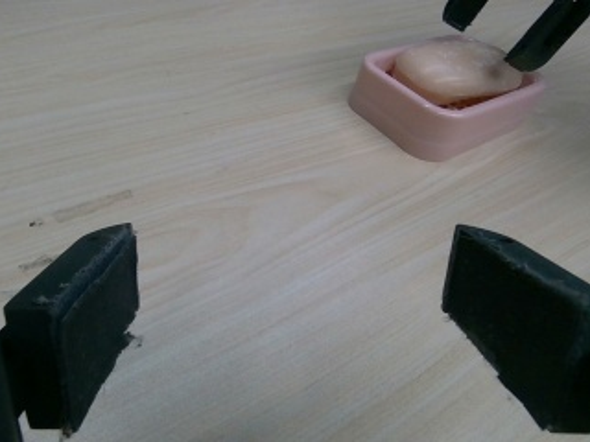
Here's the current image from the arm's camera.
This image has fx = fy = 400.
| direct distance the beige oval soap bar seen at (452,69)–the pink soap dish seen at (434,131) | 1.8 in. |
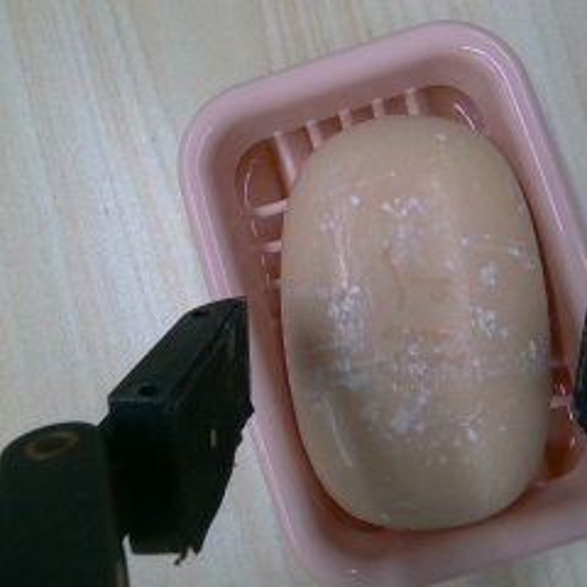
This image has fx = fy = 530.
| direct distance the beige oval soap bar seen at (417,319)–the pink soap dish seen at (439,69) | 2.4 in. |
